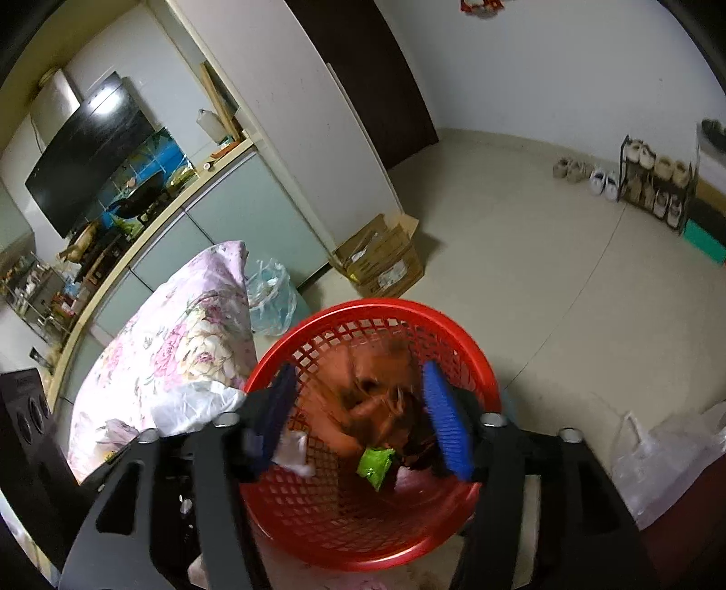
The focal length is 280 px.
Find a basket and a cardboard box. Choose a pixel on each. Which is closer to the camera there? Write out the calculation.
Basket: at (331, 519), depth ≈ 18.4 cm
Cardboard box: at (386, 269), depth ≈ 102.1 cm
Comparison: 18.4 < 102.1
Closer to the camera: basket
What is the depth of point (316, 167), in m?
0.868
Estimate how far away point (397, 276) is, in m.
1.062
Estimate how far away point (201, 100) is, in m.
1.081
